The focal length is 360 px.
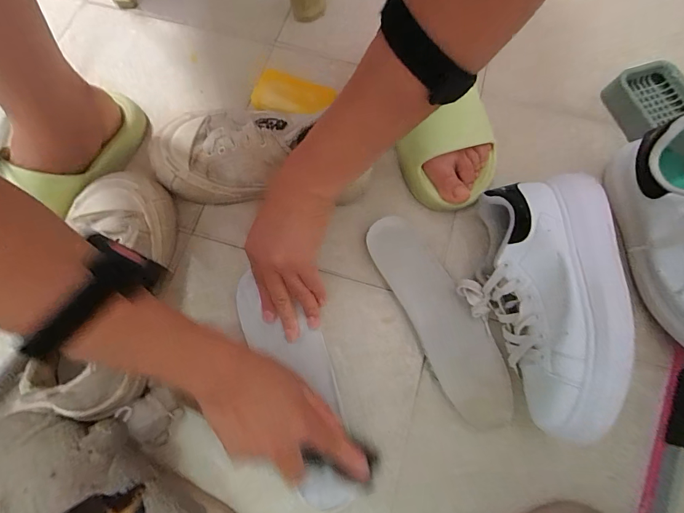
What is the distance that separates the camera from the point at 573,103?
478mm

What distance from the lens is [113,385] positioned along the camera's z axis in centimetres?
32.6

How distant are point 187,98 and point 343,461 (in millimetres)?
474

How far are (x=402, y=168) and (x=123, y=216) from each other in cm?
32.0

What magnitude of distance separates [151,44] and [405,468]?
63.9 centimetres

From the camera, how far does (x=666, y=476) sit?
1.161 ft

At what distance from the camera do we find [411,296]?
39.4 cm

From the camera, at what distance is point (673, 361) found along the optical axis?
0.386m

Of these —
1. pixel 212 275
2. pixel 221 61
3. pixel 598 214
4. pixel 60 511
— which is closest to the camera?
pixel 60 511

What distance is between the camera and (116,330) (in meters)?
0.232

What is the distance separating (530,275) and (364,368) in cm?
19.4

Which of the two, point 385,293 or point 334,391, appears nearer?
point 334,391

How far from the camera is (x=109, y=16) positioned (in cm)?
53.6

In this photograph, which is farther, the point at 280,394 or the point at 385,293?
the point at 385,293

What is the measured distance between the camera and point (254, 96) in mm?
467

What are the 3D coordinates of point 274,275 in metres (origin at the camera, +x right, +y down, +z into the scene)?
(-0.067, 0.019, 0.353)

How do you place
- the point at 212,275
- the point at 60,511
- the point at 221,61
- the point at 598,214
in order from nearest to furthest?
the point at 60,511, the point at 598,214, the point at 212,275, the point at 221,61

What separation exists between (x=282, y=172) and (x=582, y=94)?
43.9 centimetres

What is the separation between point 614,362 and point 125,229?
46.3 centimetres

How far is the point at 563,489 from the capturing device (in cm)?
35.3

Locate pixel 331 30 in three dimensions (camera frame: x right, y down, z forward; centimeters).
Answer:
(-2.3, -48.8, 77.1)

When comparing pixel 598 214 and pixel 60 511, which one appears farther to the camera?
pixel 598 214

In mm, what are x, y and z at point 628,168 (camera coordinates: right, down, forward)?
(314, -96, 390)
